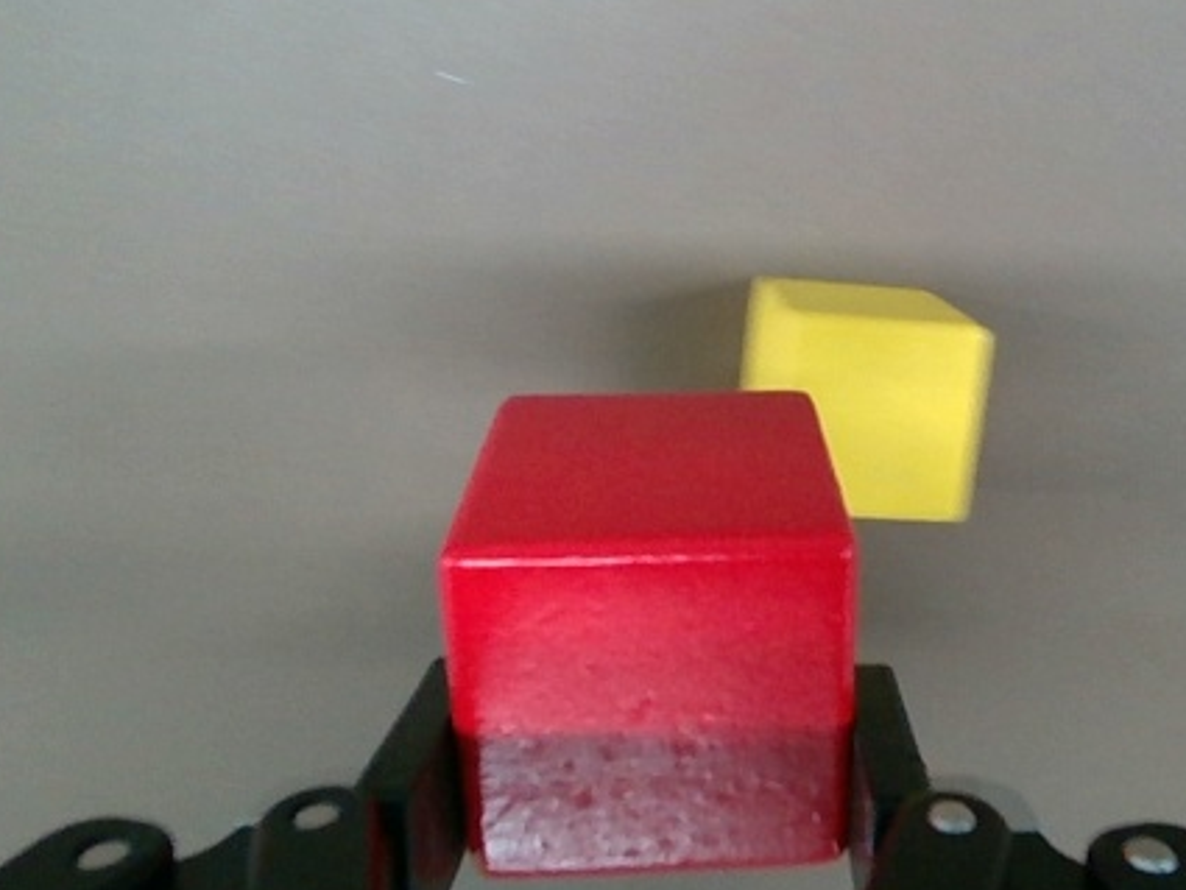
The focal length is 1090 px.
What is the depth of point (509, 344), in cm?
29.3
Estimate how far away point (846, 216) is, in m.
0.294
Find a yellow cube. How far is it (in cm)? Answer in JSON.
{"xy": [866, 397], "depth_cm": 25.5}
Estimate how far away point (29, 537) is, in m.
0.291
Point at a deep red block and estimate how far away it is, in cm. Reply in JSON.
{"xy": [648, 604], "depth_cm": 13.0}
